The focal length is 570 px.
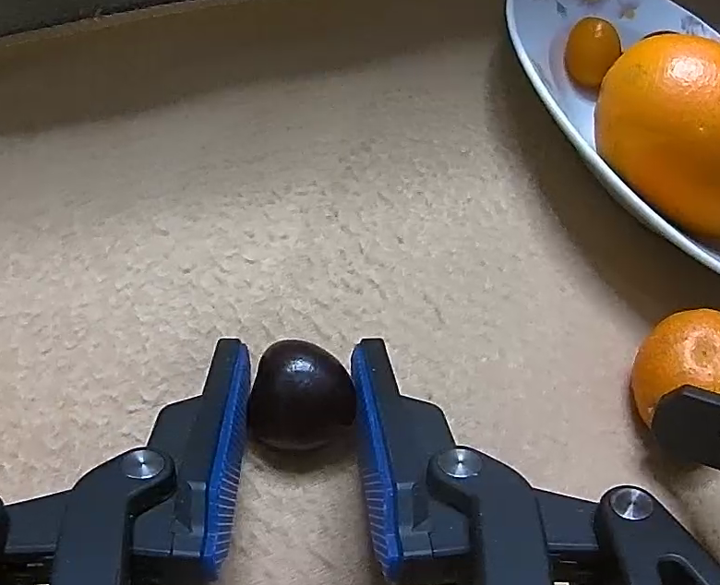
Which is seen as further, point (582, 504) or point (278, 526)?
point (278, 526)

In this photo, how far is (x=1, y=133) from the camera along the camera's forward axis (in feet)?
0.45

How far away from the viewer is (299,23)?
0.18 metres

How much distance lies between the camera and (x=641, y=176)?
159 millimetres

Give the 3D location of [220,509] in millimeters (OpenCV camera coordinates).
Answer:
(-20, 33, 79)

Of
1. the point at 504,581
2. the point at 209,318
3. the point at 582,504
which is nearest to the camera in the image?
the point at 504,581

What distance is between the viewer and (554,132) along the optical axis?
19.8 cm

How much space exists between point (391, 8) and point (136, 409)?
6.45 inches

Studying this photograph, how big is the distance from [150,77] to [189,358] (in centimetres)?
9.1

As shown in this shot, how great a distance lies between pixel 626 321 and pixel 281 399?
11.1 centimetres

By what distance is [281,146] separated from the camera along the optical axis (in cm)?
16.2

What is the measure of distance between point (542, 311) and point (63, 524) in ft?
0.43

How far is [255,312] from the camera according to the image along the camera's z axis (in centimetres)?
13.6

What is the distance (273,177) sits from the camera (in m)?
0.16

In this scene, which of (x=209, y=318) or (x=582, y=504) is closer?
(x=582, y=504)

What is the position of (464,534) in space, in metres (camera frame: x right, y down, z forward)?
(0.015, 0.034, 0.074)

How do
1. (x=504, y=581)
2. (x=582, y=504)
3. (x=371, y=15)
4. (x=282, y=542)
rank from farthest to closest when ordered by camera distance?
(x=371, y=15) > (x=282, y=542) > (x=582, y=504) > (x=504, y=581)

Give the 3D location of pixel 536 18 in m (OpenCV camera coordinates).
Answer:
(0.073, -0.105, 0.199)

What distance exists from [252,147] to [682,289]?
151mm

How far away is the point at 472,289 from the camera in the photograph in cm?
15.5

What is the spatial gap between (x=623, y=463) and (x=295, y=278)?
102 mm

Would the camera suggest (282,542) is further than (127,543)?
Yes

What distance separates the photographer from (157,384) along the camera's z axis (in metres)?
0.12
